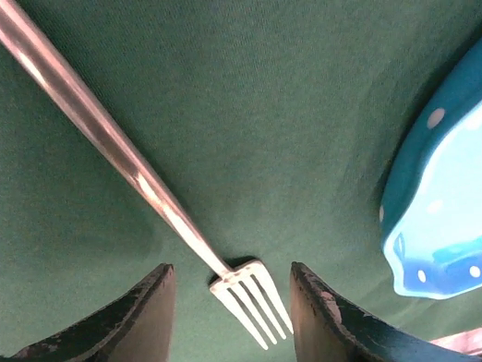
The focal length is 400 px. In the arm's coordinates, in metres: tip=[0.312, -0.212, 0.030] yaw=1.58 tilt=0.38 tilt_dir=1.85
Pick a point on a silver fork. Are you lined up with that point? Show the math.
Silver fork: pixel (70, 92)
Going straight down, the gripper lands at: (216, 241)
Error right in the picture ~ -0.036 m
Error up in the picture ~ 0.073 m
Picture right, in the arm's axes = (cos(yaw), sin(yaw)) = (cos(1.58), sin(1.58)) = (-0.009, 1.000)
Picture up, in the arm's axes = (-sin(yaw), cos(yaw)) = (-1.000, -0.009)
Move = error right * picture right + error up * picture up = -0.036 * (-0.009, 1.000) + 0.073 * (-1.000, -0.009) = (-0.073, -0.037) m
New position = tip + move = (0.312, -0.212) + (-0.073, -0.037) = (0.239, -0.249) m
Length of the move = sqrt((-0.073)**2 + (-0.037)**2) = 0.082 m
Lined up (within 0.02 m)? 0.082 >= 0.02, so no
